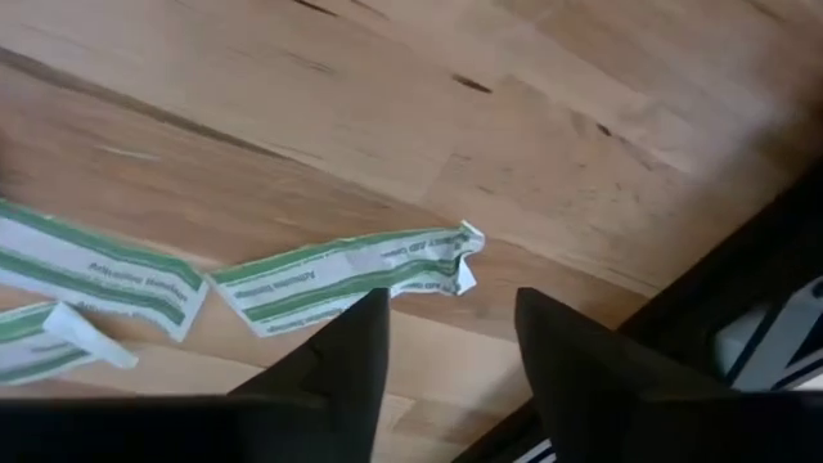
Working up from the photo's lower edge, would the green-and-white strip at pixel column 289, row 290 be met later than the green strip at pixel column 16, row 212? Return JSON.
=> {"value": "no"}
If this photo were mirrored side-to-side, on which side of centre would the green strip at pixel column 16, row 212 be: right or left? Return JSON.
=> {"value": "right"}
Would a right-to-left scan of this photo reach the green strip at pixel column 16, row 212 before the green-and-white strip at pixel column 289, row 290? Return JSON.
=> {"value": "no"}
